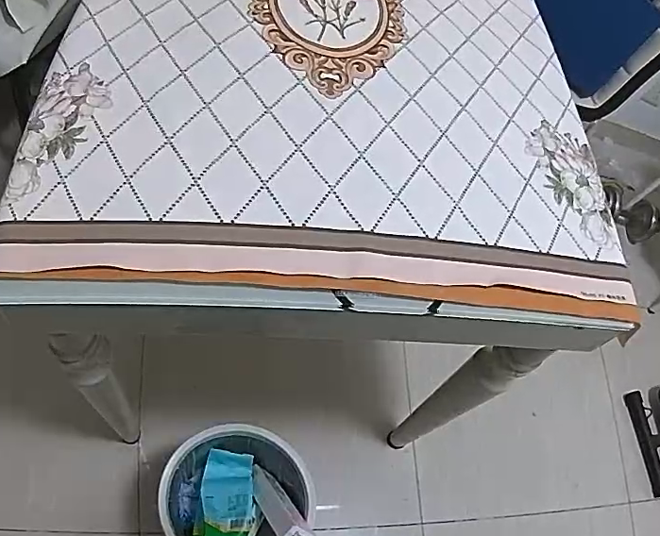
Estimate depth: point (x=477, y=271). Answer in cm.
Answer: about 57.1 cm
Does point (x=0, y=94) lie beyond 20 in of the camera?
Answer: yes
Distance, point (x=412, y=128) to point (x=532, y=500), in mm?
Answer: about 970 mm
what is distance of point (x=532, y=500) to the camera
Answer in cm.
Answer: about 121.1 cm
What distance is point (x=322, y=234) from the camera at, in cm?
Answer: about 55.1 cm
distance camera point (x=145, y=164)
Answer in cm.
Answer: about 54.9 cm
